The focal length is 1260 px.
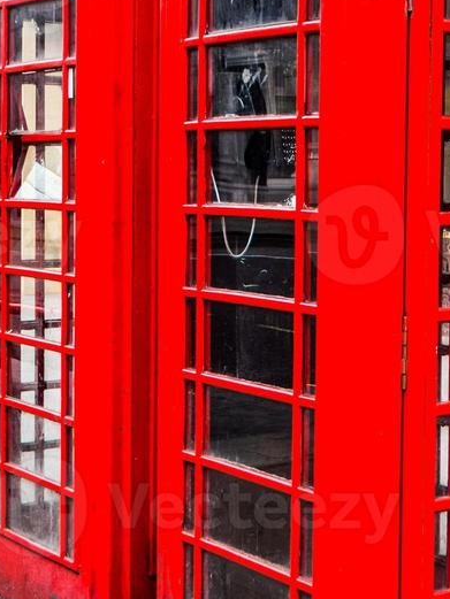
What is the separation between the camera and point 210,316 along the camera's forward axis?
3.86m

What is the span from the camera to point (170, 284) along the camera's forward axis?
3.98m

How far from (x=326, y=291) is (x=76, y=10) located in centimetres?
168

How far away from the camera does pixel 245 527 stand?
378 cm

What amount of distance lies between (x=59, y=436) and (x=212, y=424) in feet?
3.43

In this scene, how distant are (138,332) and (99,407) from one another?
0.96ft

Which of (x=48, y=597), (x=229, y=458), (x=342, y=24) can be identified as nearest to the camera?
(x=342, y=24)

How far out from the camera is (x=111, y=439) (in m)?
4.45

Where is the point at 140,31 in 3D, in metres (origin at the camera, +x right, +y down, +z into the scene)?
(-0.29, -0.93, 4.36)

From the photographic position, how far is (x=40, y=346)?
16.0 feet

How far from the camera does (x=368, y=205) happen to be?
10.7 ft

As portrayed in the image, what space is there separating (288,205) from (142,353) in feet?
3.81

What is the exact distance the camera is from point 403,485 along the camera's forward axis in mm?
3308

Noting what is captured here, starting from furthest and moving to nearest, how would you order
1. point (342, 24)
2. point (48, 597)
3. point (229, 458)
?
point (48, 597) > point (229, 458) > point (342, 24)

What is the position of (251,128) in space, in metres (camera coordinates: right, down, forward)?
(0.08, -0.49, 3.61)

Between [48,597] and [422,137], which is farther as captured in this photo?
[48,597]

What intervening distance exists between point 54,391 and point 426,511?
1.92 meters

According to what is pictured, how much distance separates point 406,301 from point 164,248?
1.02 meters

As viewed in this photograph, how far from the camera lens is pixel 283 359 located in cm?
361

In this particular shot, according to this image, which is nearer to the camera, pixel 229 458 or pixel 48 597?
pixel 229 458

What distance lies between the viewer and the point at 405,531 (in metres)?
3.32

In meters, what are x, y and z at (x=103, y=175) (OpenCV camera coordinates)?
(-0.42, -0.43, 4.38)
